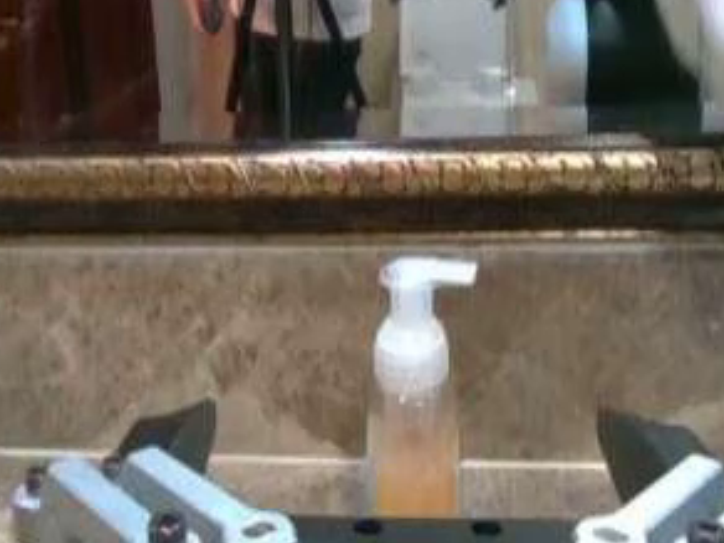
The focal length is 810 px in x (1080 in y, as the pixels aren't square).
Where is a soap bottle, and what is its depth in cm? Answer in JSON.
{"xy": [415, 392], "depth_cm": 43.8}
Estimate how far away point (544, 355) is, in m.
0.544
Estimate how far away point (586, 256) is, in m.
0.528
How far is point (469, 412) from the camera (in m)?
0.557
